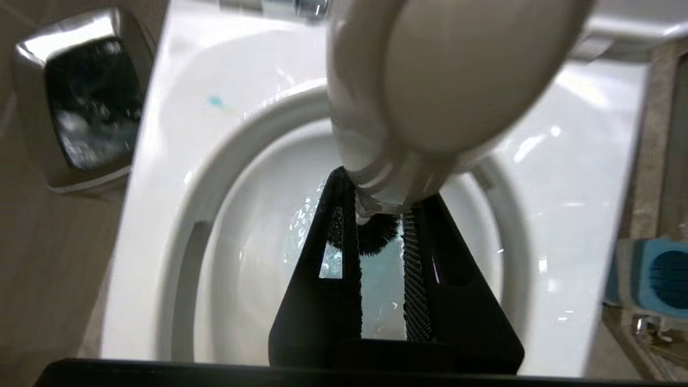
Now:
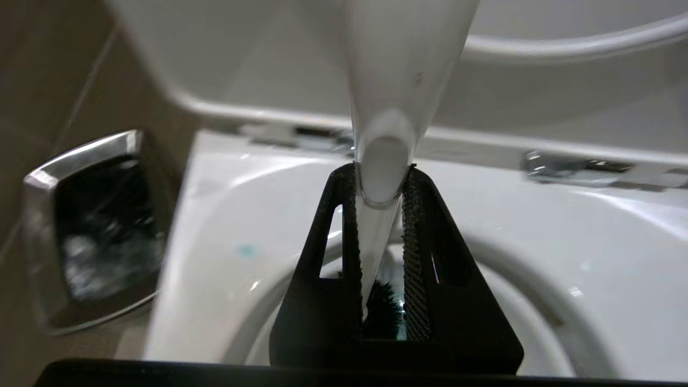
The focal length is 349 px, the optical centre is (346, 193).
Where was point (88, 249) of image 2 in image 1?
[82, 127]
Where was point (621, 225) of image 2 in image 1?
[547, 95]
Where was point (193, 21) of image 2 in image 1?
out of view
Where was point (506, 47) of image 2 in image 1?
out of view
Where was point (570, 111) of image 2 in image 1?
out of view
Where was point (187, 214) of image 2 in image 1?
[163, 71]
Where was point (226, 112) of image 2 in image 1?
out of view
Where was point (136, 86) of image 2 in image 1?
out of view
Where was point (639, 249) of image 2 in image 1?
[559, 116]
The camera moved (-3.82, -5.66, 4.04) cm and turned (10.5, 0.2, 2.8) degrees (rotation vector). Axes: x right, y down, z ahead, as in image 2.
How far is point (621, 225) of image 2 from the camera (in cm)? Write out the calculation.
Match in image 1: (547, 95)
Lens distortion: small
With the camera's turn undone = (547, 95) rotated by (-10.5, -0.2, -2.8) degrees = (535, 152)
Parallax in x = 535 − 621 = -86 px
Pixels from centre = 535 − 346 = 189 px
Depth = (focal length × move right − pixels from centre × move ahead) / parallax = (349 × (-3.82) − 189 × 4.04) / (-86) = (-1333.18 − 763.56) / (-86) = -2096.74 / (-86) = 24.4 cm
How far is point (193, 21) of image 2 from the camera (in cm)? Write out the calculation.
Match in image 1: out of view, so can't triangulate
Estimated depth ≈ 18.3 cm
